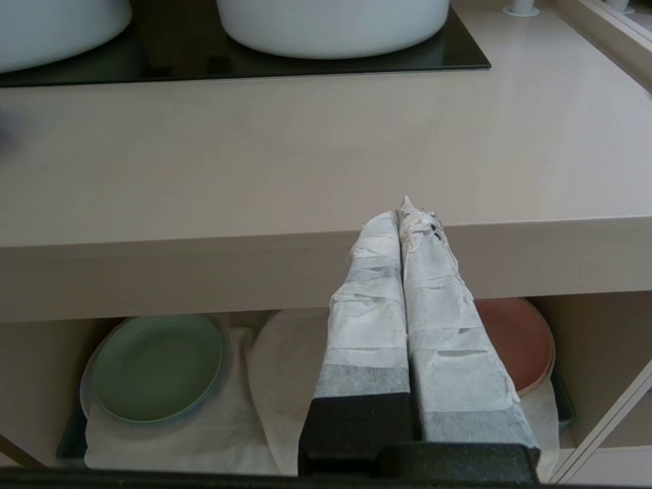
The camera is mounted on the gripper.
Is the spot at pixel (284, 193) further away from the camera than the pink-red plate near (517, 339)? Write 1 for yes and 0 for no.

0

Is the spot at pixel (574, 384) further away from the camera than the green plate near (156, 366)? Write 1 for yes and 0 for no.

0

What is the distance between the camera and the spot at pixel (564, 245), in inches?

12.4

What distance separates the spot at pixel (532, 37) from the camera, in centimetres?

54.8

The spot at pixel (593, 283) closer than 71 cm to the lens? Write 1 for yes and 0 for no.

1

